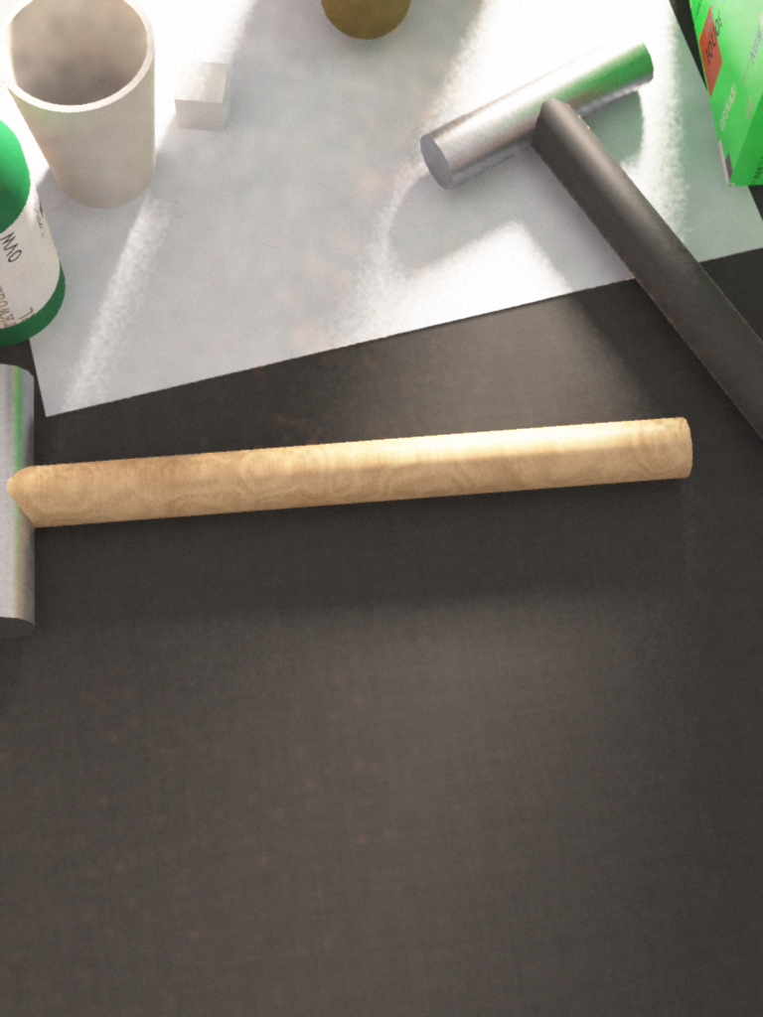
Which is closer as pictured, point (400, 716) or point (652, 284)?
point (400, 716)

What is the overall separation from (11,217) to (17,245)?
1.8 cm

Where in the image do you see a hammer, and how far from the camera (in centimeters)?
(607, 198), 69.1 centimeters

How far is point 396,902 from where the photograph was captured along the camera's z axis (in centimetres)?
59.9

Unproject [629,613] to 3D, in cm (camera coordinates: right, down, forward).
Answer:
(10.1, 4.3, 64.4)

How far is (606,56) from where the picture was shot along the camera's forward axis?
0.717m

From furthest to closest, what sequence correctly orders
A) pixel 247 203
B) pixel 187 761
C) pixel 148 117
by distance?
pixel 247 203 → pixel 148 117 → pixel 187 761

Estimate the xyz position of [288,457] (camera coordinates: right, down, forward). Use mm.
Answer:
(-38, -21, 642)

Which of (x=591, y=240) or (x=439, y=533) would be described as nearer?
(x=439, y=533)

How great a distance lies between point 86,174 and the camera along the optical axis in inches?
26.88

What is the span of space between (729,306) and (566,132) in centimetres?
10.8

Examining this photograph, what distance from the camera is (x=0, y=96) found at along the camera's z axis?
0.736 m

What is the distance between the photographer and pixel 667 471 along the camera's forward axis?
2.133 ft

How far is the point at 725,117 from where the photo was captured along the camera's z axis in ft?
2.345

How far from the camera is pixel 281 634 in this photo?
2.097 feet

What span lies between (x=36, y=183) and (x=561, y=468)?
0.274 metres

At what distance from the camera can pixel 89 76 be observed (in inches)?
27.56

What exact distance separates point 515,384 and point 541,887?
213 mm
